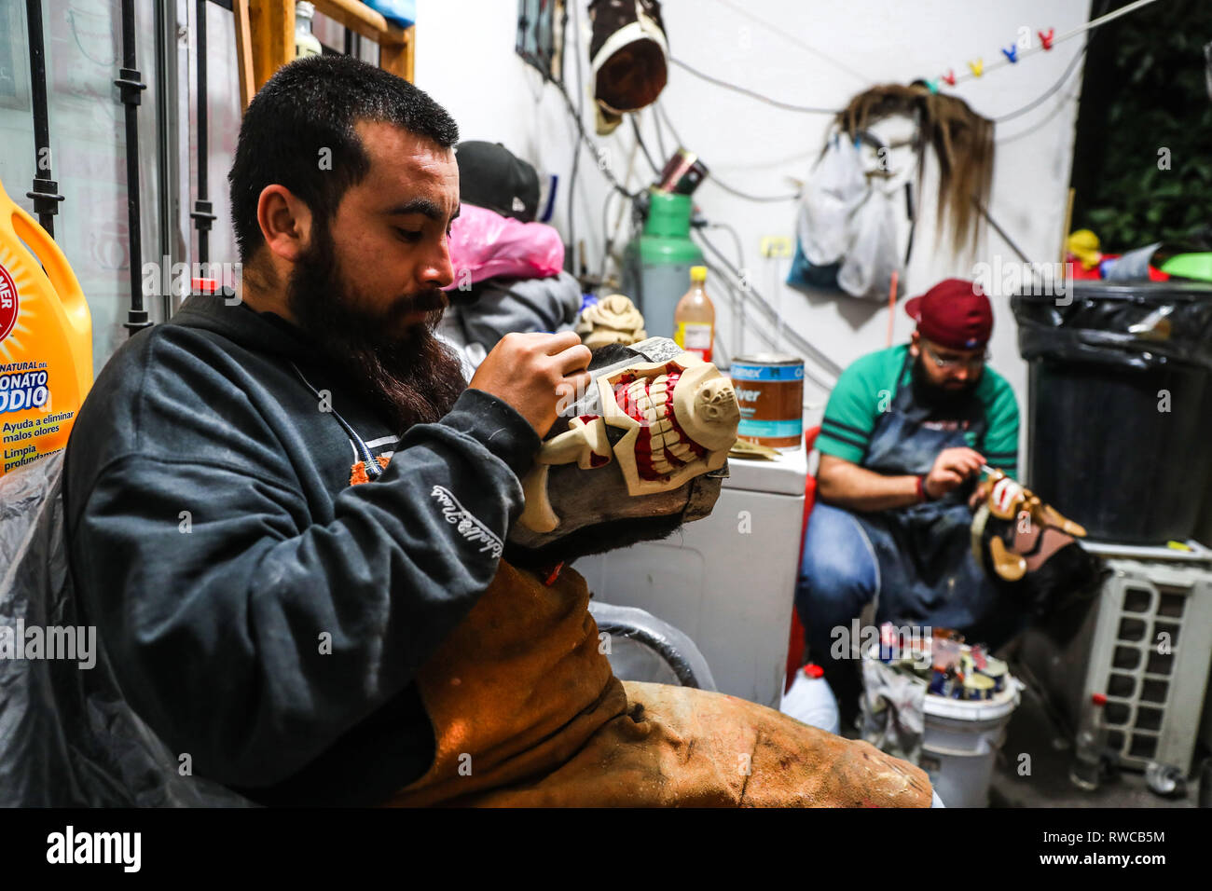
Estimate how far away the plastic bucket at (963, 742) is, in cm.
173.1
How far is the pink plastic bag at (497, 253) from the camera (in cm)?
175.0
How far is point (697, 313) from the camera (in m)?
2.297
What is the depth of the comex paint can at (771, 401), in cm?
175.4
